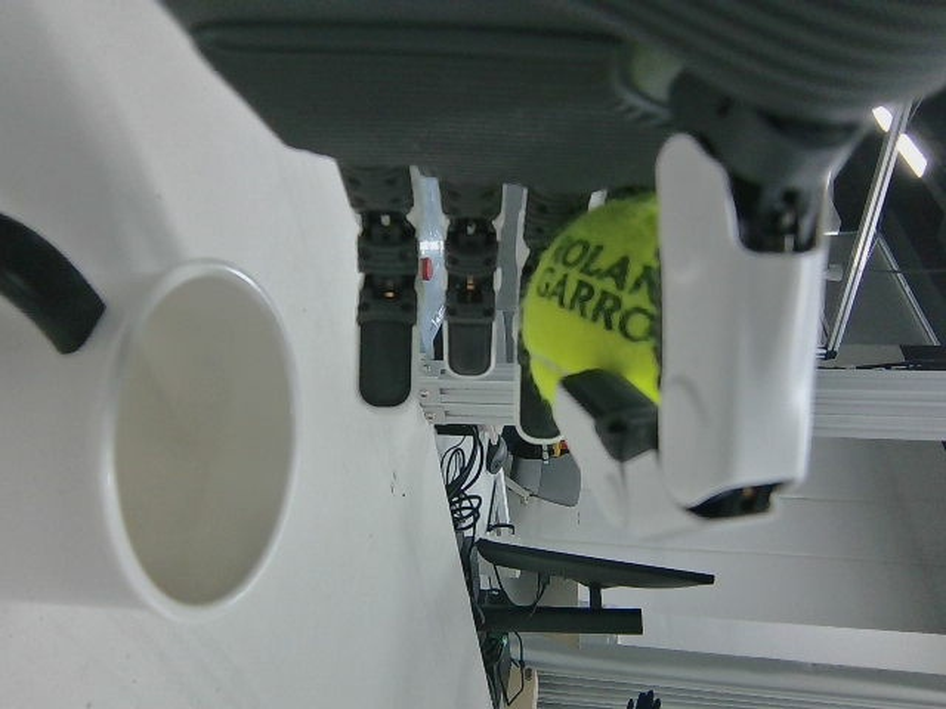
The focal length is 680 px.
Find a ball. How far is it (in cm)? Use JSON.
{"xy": [599, 316], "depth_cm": 12.1}
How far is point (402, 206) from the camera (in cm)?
14.3
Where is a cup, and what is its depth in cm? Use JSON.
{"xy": [200, 436], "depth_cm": 23.2}
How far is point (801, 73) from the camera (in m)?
0.060
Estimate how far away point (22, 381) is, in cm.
14.9
